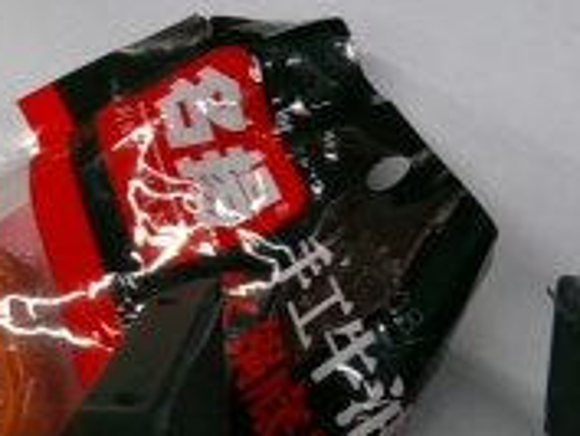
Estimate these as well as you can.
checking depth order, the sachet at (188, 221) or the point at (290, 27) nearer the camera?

Pretty sure it's the sachet at (188, 221).

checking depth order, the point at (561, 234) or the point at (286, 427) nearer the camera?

Pretty sure it's the point at (286, 427).

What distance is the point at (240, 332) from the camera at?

Approximately 113 mm.

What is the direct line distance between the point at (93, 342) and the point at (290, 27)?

The distance is about 75 mm.

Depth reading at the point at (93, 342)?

Estimated at 115 mm.

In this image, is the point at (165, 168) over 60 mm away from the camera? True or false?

true

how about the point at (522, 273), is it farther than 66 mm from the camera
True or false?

true

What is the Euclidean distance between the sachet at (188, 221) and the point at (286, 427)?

Roughly 43 mm in a straight line.

